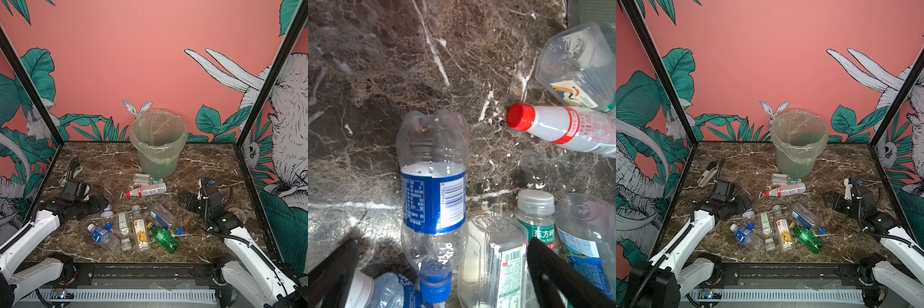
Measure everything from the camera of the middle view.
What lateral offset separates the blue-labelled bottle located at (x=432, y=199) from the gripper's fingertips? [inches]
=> The side offset from the fingertips to the blue-labelled bottle located at (x=432, y=199) works out to 0.2 inches to the left.
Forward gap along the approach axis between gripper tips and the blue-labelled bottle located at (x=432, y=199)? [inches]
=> Along the gripper's pointing direction, the blue-labelled bottle located at (x=432, y=199) lies ahead of the fingertips by 1.5 inches.
